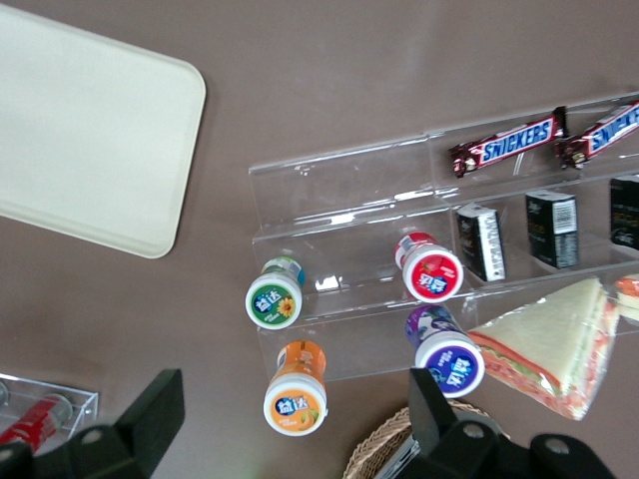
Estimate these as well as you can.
<question>camera distance: the surface at (x=100, y=278) less than the surface at (x=545, y=122)? Write 1 for yes and 0 for no.</question>
<answer>0</answer>
<question>The surface at (x=386, y=26) is how far from the surface at (x=545, y=122)? Use a full sentence.</question>
<answer>The Euclidean distance from the surface at (x=545, y=122) to the surface at (x=386, y=26) measures 22.2 cm.</answer>
<question>What's the distance from my viewpoint to the surface at (x=553, y=251)? Use a full sentence.</question>
<answer>From where the picture was taken, the surface at (x=553, y=251) is about 39.2 cm away.</answer>
<question>Tell me the distance from the viewpoint to the surface at (x=554, y=118). Use a full sentence.</question>
<answer>From the lens, the surface at (x=554, y=118) is about 45.1 cm away.</answer>
<question>Tell me the distance between the surface at (x=553, y=251) and the surface at (x=196, y=186). Use a full sentence.</question>
<answer>The vector from the surface at (x=553, y=251) to the surface at (x=196, y=186) has a length of 43.7 cm.</answer>
<question>what is distance of the surface at (x=386, y=26) to the camera
Use a full sentence.</question>
<answer>The surface at (x=386, y=26) appears at a camera distance of 46.8 cm.</answer>
<question>Distance of the surface at (x=196, y=186) from the lens? Use a full sentence.</question>
<answer>Measured from the camera, the surface at (x=196, y=186) is 52.1 cm away.</answer>
<question>What's the as-the-crow-flies distance from the surface at (x=217, y=235) to the surface at (x=554, y=118)? Use a full sentence.</question>
<answer>Measured point to point, the surface at (x=217, y=235) and the surface at (x=554, y=118) are 45.1 cm apart.</answer>
